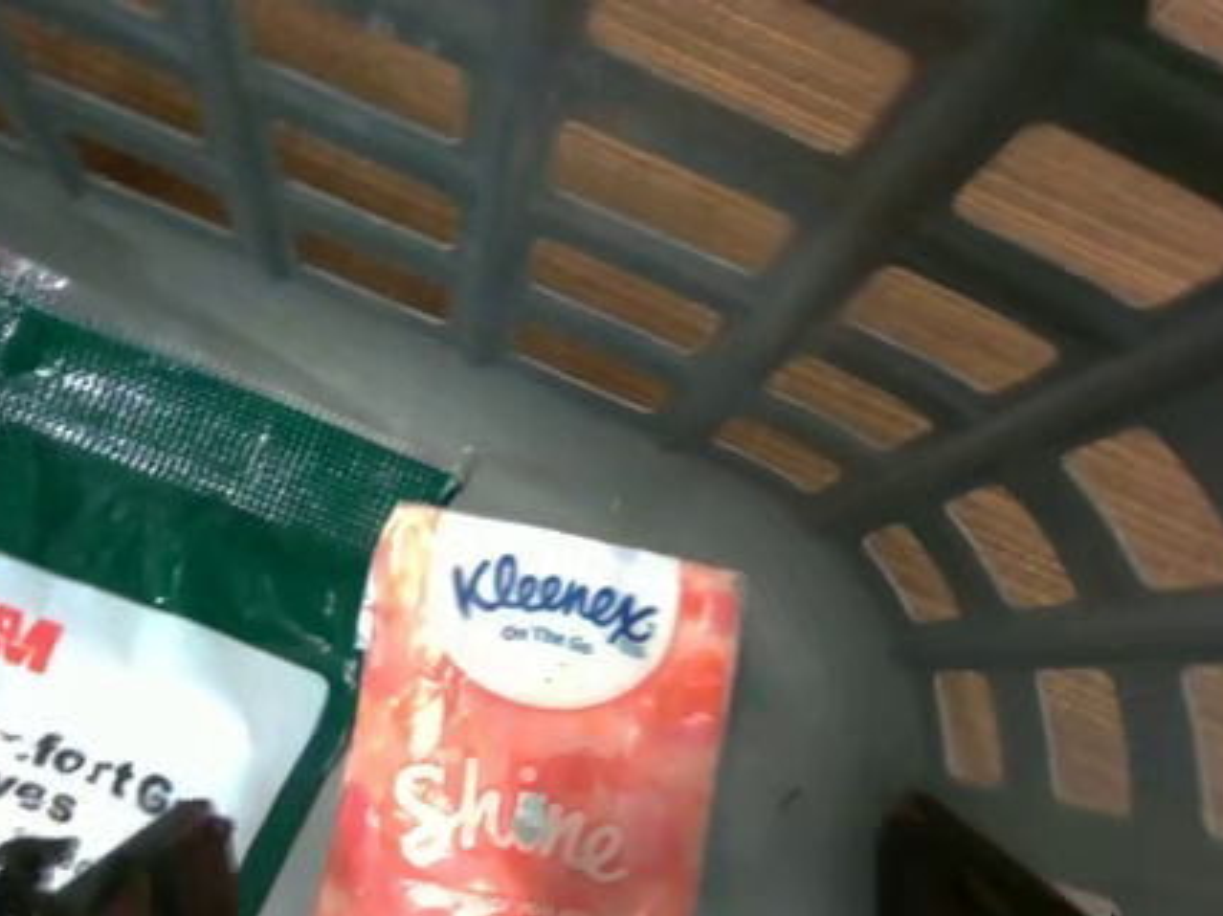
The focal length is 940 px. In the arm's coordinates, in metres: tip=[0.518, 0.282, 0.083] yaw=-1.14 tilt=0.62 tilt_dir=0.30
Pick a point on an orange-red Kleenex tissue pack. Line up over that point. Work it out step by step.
Orange-red Kleenex tissue pack: pixel (535, 762)
Where the gripper would land: (530, 802)
Error right in the image ≈ 0.001 m
Error up in the image ≈ 0.005 m
Image right, in the arm's axes = (cos(yaw), sin(yaw)) = (cos(-1.14), sin(-1.14)) = (0.418, -0.909)
Image up, in the arm's axes = (-sin(yaw), cos(yaw)) = (0.909, 0.418)
Move = error right * image right + error up * image up = 0.001 * (0.418, -0.909) + 0.005 * (0.909, 0.418) = (0.005, 0.001) m
Goal = tip + move = (0.518, 0.282) + (0.005, 0.001) = (0.523, 0.283) m
Length of the move = sqrt(0.005^2 + 0.001^2) = 0.005 m
Lined up to begin with (within 0.02 m)? 0.005 < 0.02, so yes
